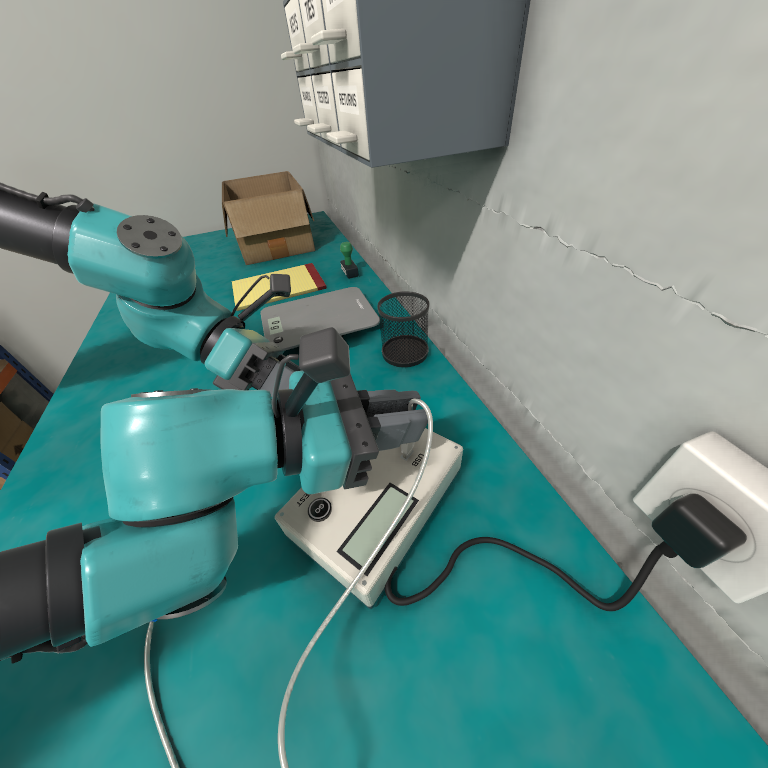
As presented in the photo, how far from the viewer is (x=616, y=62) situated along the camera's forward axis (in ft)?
0.747

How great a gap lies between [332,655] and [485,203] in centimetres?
49.9

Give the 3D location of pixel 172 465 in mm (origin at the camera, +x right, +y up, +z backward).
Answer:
(-131, -50, -204)

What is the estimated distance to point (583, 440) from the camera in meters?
0.361

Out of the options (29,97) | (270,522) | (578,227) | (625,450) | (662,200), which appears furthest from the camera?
(29,97)

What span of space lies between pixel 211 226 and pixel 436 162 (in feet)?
3.436

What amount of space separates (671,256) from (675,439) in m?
0.142

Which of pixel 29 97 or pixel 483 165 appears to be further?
pixel 29 97

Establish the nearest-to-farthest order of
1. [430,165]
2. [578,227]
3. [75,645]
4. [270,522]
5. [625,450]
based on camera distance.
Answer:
[75,645] → [578,227] → [625,450] → [270,522] → [430,165]

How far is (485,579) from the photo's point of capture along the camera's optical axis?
320 mm

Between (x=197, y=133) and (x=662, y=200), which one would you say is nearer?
(x=662, y=200)

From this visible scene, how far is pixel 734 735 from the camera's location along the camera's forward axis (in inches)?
9.34

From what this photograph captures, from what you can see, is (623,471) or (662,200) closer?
(662,200)

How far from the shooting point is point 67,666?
11.61 inches

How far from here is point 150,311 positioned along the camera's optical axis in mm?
348

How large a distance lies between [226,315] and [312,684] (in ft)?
1.242

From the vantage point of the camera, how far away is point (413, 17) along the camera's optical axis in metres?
0.255

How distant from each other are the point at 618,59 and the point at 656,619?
0.440m

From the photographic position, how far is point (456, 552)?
0.331 meters

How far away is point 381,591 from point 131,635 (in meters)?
0.237

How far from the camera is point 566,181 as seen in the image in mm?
290

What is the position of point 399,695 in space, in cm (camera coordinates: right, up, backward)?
(1.2, -25.0, -26.5)

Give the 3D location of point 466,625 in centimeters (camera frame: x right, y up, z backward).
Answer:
(7.4, -21.6, -29.5)
